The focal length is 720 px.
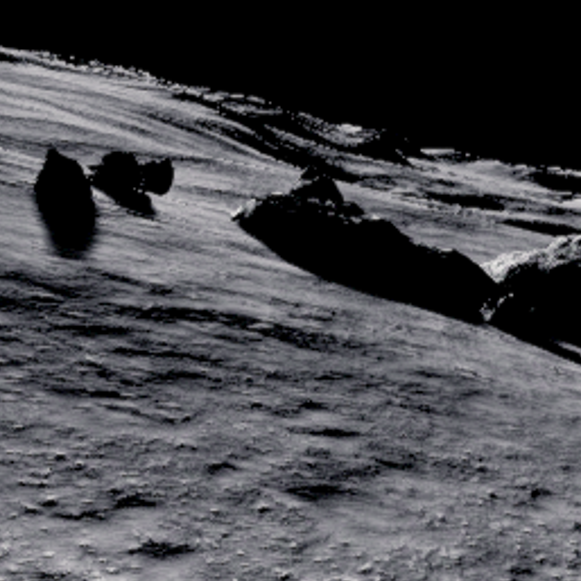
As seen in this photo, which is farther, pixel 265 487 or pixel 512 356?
pixel 512 356

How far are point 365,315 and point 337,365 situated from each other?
4378 mm

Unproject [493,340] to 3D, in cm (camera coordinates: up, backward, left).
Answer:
(-142, -1925, -568)

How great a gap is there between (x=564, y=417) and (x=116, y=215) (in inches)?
596

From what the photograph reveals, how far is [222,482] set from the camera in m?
9.47

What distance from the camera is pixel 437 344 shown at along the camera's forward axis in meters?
17.4

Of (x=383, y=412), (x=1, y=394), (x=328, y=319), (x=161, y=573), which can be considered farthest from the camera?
(x=328, y=319)

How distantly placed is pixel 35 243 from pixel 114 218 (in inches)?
181

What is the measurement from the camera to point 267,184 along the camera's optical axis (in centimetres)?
8190

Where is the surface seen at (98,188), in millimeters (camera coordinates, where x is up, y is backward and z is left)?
(3432, -28171, 6455)

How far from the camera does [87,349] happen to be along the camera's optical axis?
13176 millimetres

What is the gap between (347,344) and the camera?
627 inches

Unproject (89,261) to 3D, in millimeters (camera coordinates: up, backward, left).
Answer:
(560, -18344, 4447)

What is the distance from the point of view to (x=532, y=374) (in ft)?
54.4

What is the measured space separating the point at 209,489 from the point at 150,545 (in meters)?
1.39

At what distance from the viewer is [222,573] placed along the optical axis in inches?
301

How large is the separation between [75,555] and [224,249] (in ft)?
50.2

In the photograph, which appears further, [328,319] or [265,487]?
[328,319]

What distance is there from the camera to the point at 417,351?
647 inches

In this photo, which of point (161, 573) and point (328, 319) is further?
point (328, 319)

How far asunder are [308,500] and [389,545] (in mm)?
1296

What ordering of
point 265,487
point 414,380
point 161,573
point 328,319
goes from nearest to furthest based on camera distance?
point 161,573 → point 265,487 → point 414,380 → point 328,319

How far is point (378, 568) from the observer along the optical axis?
26.3 feet
